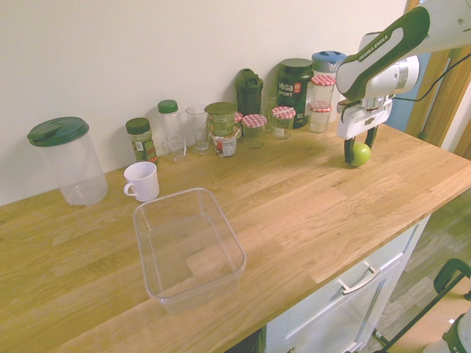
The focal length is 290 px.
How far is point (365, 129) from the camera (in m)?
0.801
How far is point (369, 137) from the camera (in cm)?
86.6
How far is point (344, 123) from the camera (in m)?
0.754
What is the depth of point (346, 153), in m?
0.839
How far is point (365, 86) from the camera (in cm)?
60.9
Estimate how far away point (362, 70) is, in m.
0.583
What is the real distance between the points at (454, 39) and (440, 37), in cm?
2.0
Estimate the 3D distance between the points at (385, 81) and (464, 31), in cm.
19.1
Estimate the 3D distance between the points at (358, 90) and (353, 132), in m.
0.182
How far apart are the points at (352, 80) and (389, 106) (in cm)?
28.1
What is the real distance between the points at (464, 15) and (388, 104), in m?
0.417
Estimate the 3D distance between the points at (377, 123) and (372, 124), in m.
0.029
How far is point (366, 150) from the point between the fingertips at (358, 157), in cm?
4.1
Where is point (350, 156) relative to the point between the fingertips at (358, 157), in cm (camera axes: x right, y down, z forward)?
-4.0, 0.1, -4.4
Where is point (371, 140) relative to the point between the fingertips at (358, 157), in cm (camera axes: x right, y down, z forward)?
3.4, -5.0, -1.4
